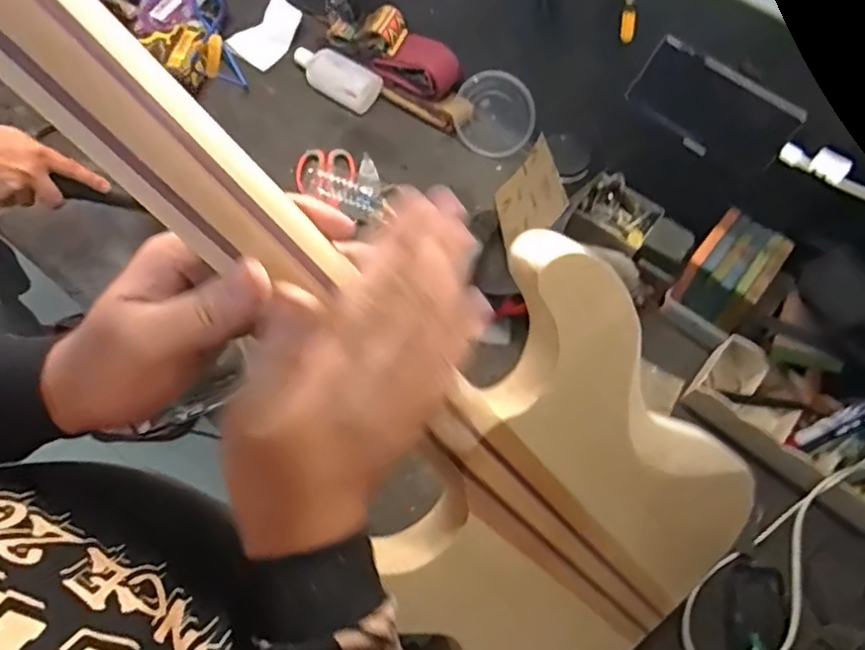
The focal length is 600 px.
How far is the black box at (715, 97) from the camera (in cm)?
63.0
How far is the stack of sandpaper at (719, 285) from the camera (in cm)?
72.9
